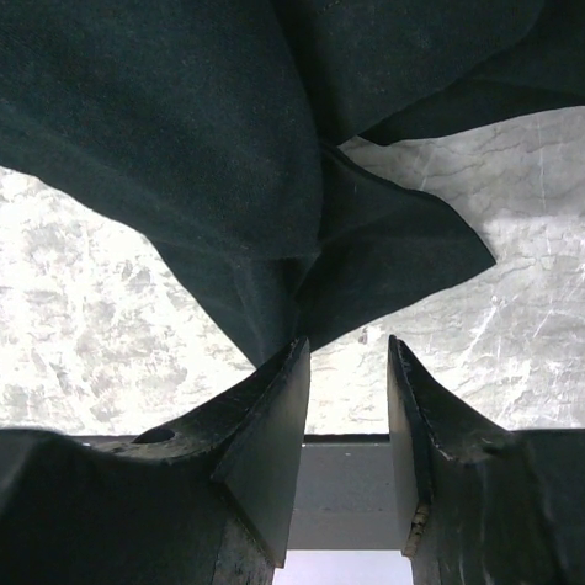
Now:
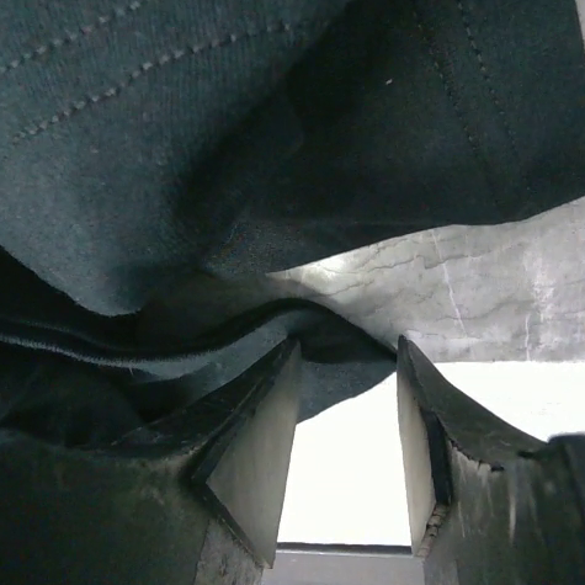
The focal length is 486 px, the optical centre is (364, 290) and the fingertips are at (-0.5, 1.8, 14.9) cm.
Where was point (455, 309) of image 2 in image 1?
[541, 189]
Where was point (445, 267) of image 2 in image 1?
[541, 152]
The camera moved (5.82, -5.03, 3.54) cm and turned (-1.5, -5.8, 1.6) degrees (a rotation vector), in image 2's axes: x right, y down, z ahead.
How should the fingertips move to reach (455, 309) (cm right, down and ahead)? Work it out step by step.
Same point in image 1: (541, 189)
Lens distortion: small
Corrected for the turn = (541, 189) rotated by (1.5, 5.8, -1.6) degrees = (597, 165)
Disparity in y = 165 - 309 = -144 px
Pixels from centre = 165 - 290 = -125 px
Depth = (focal length * move down - pixels from centre * move ahead) / disparity = (486 * (-5.03) - (-125) * 3.54) / (-144) = (-2444.58 - (-442.5)) / (-144) = -2002.08 / (-144) = 13.9 cm
Right of the camera = (x - centre x) * depth / focal length = (455 - 364) * 13.9 / 486 = 2.6 cm
Down from the camera = (y - centre y) * depth / focal length = (309 - 290) * 13.9 / 486 = 0.5 cm
Offset = (right, down, depth) - fingertips = (2.6, 0.5, 13.9) - (-0.5, 1.8, 14.9) = (3.1, -1.3, -1.0) cm
Would the fingertips close on that exact spot? maybe
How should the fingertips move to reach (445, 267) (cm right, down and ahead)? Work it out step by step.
Same point in image 1: (541, 152)
Lens distortion: small
Corrected for the turn = (541, 152) rotated by (1.5, 5.8, -1.6) degrees = (596, 126)
Disparity in x = 596 - 445 = 151 px
Pixels from centre = 596 - 364 = 232 px
Depth = (focal length * move right - pixels from centre * move ahead) / disparity = (486 * 5.82 - 232 * 3.54) / 151 = (2828.52 - 821.28) / 151 = 2007.24 / 151 = 13.3 cm
Right of the camera = (x - centre x) * depth / focal length = (445 - 364) * 13.3 / 486 = 2.2 cm
Down from the camera = (y - centre y) * depth / focal length = (267 - 290) * 13.3 / 486 = -0.6 cm
Offset = (right, down, depth) - fingertips = (2.2, -0.6, 13.3) - (-0.5, 1.8, 14.9) = (2.7, -2.4, -1.6) cm
Would the fingertips close on that exact spot? no
